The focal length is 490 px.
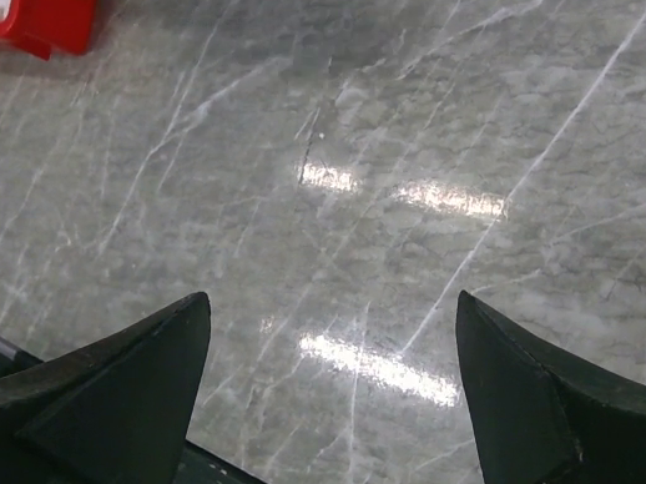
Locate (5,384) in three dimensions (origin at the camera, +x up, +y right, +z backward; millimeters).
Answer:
(-24, -53, -84)

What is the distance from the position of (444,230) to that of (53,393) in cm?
26.3

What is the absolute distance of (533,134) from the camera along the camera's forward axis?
0.948ft

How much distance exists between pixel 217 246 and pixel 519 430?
1.086 feet

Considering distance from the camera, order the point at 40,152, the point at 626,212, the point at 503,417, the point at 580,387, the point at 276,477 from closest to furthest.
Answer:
the point at 580,387 < the point at 503,417 < the point at 626,212 < the point at 276,477 < the point at 40,152

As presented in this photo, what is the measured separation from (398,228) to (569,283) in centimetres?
11.0

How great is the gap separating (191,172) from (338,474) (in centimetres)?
26.3

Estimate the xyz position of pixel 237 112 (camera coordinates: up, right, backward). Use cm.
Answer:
(10.4, -6.9, -40.1)

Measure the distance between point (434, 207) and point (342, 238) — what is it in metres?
0.069

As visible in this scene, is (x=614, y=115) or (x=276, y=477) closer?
(x=614, y=115)

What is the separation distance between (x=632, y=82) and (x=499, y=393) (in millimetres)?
246

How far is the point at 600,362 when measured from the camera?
0.260 m

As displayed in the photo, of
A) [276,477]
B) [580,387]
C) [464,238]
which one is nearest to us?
[580,387]

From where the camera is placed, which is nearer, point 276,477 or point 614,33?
point 614,33

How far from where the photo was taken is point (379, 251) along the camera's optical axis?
329 millimetres

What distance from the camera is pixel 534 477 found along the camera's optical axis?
3.25 inches

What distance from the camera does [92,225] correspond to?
1.550 ft

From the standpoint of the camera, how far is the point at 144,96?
0.457 metres

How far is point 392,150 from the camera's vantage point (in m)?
0.332

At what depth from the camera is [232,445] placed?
1.214ft

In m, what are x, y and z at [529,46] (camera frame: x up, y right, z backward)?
(0.121, 0.127, -0.295)

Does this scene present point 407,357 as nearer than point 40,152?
Yes

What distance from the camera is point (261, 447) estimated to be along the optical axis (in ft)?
1.175
